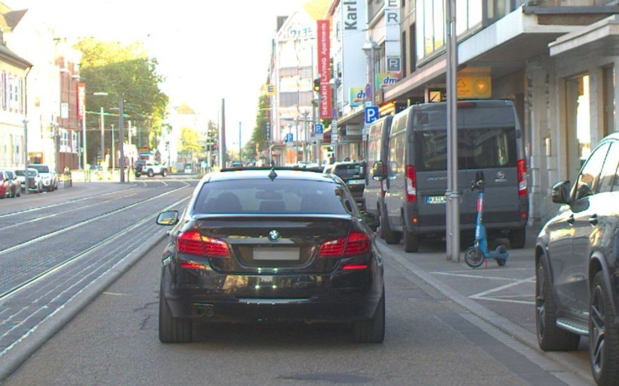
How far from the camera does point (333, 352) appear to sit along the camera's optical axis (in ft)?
58.4

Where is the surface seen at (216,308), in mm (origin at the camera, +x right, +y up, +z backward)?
(-721, -895, -16781)

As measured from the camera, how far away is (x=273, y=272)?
16.7m

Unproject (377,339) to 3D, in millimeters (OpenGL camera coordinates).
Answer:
(547, -1181, -17512)

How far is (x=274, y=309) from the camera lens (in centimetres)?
1683

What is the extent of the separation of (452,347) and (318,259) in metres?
2.23

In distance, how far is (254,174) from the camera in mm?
18653

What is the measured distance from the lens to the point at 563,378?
15.8m

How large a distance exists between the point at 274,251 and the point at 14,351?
7.28 feet

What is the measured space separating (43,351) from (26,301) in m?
5.98

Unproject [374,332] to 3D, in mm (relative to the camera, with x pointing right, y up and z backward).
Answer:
(514, -1092, -17022)

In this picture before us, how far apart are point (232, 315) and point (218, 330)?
2.40ft

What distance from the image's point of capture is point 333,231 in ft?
55.5

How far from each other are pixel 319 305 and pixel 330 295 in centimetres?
12

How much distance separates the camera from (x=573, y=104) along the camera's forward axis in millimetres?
44959

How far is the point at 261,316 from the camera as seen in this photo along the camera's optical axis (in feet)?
55.3

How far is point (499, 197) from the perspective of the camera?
30.5 metres
